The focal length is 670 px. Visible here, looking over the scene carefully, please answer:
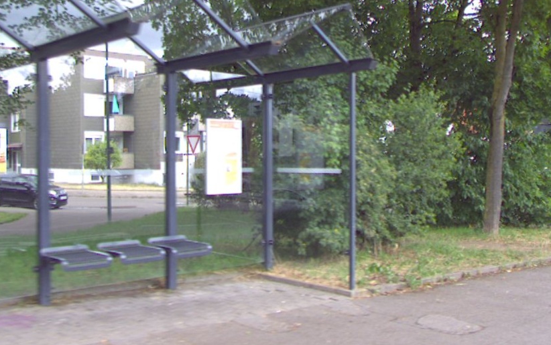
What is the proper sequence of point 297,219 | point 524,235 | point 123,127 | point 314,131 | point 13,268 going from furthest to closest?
point 123,127 > point 524,235 > point 297,219 > point 314,131 > point 13,268

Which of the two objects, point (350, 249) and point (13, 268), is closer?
point (13, 268)

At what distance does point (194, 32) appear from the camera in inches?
753

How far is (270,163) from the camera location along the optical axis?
9.52 metres

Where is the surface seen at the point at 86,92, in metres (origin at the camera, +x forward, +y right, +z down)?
(49.03, -14.23, -5.81)

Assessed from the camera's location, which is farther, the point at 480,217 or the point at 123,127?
the point at 123,127

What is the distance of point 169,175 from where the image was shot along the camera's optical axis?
23.3 feet

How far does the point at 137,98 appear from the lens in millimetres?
49610

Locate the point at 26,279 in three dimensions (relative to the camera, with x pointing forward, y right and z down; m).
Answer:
(6.81, -2.62, 1.08)

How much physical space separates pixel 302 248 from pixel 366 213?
1377 mm

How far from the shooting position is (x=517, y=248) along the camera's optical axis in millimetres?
11245

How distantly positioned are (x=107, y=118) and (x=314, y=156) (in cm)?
4311

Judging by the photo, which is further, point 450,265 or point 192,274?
point 450,265

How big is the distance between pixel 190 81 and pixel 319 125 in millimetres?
16592

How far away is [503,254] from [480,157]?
18.5ft

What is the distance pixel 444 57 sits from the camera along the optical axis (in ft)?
55.6

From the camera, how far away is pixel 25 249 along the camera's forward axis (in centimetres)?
1033

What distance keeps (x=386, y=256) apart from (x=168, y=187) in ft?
12.2

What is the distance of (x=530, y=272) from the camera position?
30.2 ft

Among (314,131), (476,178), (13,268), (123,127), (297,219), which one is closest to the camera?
(13,268)

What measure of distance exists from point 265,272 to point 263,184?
1.06 metres

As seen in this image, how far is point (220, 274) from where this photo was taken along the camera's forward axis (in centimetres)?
800

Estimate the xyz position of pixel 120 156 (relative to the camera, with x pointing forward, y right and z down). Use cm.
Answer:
(4619, -1095, -107)
